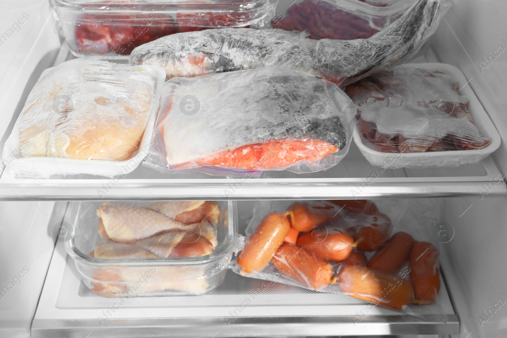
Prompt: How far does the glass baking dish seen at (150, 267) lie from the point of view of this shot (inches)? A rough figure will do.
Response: Around 26 in.

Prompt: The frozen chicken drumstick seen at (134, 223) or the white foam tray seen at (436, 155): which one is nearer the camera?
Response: The white foam tray.

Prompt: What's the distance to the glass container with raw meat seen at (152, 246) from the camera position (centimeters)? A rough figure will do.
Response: Around 66 cm.

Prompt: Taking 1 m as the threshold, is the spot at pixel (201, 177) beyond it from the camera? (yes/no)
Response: No.

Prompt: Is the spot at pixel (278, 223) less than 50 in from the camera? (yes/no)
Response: Yes.

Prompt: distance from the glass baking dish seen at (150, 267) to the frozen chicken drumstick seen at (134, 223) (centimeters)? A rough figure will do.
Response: Around 6 cm.

